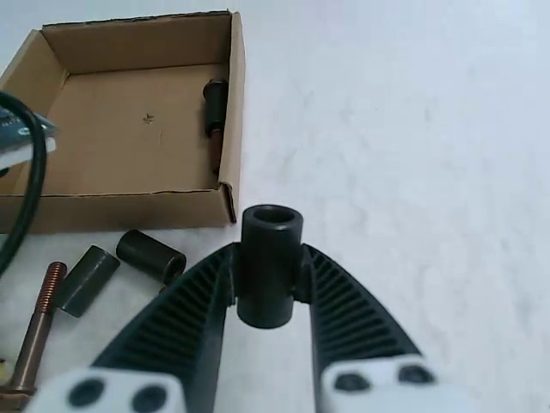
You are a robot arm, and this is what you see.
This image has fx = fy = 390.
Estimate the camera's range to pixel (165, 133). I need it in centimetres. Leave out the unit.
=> 28.6
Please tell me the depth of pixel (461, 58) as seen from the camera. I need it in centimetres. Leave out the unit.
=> 32.2
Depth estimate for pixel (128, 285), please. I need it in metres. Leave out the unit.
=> 0.219
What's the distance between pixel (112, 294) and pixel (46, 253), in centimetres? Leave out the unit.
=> 5.6
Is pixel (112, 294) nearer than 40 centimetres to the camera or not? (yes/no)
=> yes
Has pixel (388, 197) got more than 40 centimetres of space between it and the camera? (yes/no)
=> no
